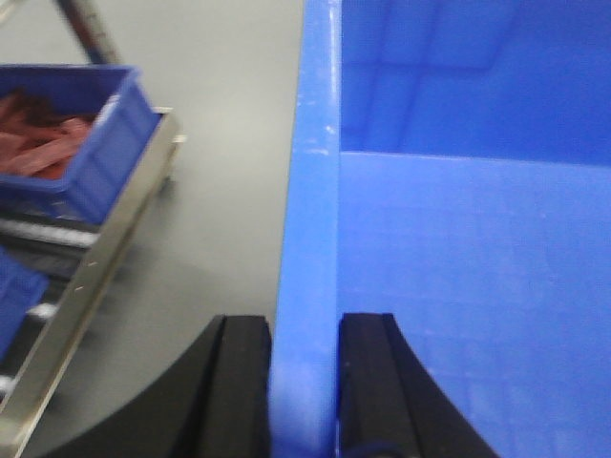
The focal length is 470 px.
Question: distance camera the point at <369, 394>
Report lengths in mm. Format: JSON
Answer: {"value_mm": 86}

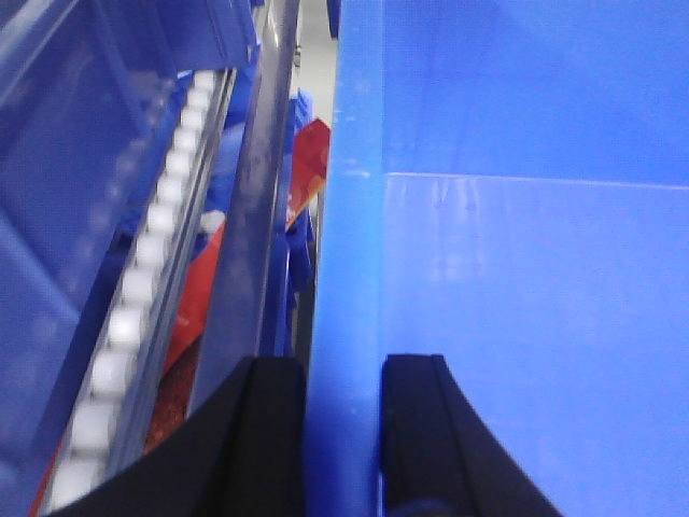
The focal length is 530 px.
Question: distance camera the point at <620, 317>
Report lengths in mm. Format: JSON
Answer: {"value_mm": 293}

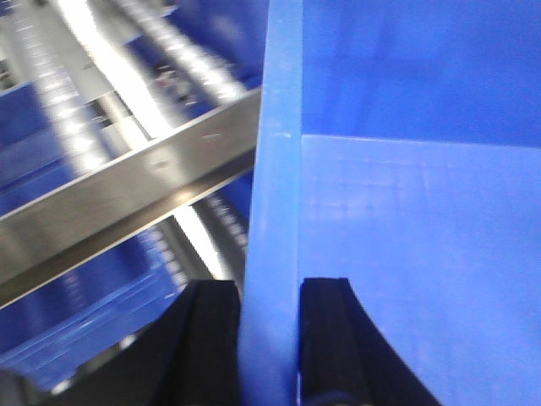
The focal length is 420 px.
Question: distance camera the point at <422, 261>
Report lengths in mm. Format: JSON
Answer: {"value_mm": 293}

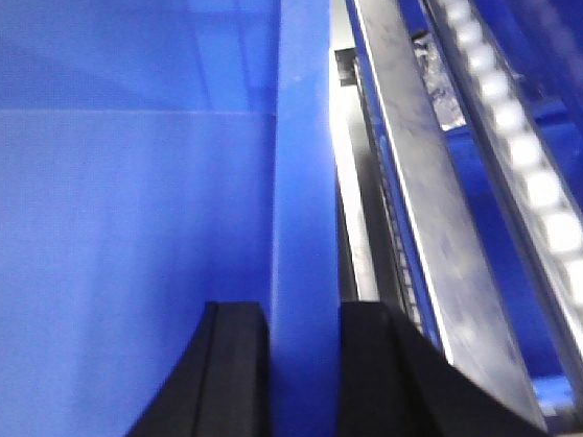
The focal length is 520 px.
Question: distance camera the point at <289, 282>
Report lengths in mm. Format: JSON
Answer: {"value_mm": 122}

